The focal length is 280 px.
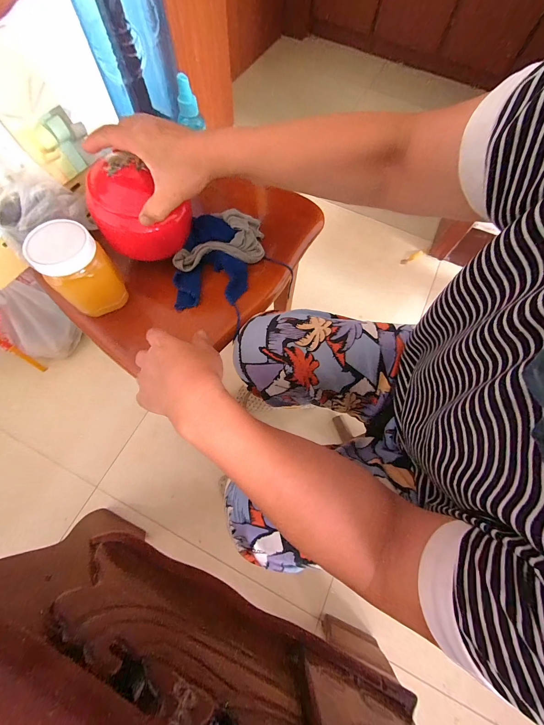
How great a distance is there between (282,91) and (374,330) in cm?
167.7

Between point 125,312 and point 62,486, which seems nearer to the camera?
point 125,312

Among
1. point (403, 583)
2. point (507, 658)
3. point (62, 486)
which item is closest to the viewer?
point (507, 658)

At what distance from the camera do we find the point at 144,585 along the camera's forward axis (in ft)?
1.433

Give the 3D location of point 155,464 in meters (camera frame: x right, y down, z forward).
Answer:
(-0.306, 0.269, 0.742)

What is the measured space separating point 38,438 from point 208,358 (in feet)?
2.558

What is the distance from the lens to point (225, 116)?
1.104 m

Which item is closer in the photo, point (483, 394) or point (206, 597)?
point (483, 394)

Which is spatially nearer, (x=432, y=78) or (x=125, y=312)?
(x=125, y=312)

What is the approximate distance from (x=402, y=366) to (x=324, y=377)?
115 millimetres

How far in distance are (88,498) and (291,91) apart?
1904 millimetres

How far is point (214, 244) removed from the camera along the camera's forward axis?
1.336 ft

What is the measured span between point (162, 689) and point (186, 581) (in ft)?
0.601

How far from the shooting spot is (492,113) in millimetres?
219

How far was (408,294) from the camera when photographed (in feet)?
3.120

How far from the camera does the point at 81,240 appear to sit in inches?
12.73

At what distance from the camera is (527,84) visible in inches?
7.76

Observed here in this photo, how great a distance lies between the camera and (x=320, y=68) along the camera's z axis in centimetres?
137.7

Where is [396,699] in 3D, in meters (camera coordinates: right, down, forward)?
(0.192, 0.519, 0.433)

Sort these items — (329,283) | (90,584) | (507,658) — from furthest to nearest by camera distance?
1. (329,283)
2. (90,584)
3. (507,658)

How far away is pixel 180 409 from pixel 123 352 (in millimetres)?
214

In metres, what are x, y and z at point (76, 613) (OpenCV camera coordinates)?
(-0.233, 0.298, 0.334)

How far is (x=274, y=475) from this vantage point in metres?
0.228
